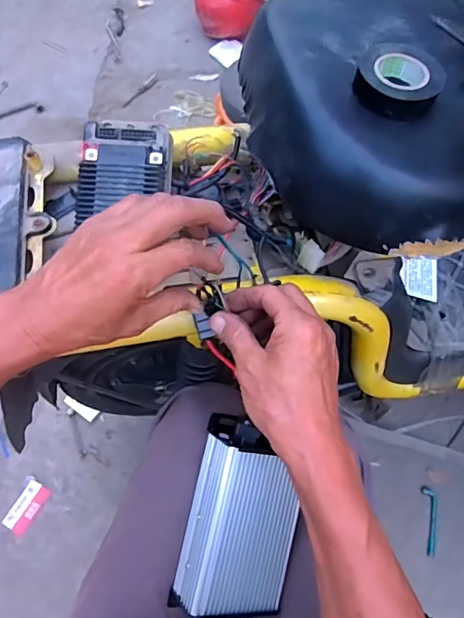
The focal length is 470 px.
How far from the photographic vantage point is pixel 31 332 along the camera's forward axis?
32.6 cm

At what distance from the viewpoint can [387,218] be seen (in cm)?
33.8

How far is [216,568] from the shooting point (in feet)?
1.376

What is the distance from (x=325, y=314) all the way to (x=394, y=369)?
22.3 centimetres

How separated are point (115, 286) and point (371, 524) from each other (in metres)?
0.229

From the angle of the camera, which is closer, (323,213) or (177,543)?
(323,213)

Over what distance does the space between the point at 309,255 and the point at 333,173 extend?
0.123m

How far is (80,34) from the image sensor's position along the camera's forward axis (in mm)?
1529

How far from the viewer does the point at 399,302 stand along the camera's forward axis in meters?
0.507

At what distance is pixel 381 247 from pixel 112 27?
1.586 meters

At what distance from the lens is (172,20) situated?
1599 mm

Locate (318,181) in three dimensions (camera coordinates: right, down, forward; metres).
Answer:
(0.063, -0.093, 0.345)

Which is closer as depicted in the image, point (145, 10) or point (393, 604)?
point (393, 604)

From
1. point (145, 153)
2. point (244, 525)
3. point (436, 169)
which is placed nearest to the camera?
point (436, 169)

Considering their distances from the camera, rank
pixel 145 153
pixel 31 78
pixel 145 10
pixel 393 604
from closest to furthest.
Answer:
pixel 393 604, pixel 145 153, pixel 31 78, pixel 145 10

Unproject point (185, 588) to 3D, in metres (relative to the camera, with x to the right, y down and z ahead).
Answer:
(-0.042, 0.251, 0.426)

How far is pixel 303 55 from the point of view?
14.33 inches

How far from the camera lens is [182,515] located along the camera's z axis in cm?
45.4

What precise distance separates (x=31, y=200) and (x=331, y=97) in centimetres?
31.9

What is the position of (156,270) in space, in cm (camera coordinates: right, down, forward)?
(-5.2, -2.6, 32.2)

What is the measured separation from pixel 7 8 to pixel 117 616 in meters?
1.908

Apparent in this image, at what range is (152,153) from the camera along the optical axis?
48.4cm

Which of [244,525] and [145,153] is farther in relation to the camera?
[145,153]
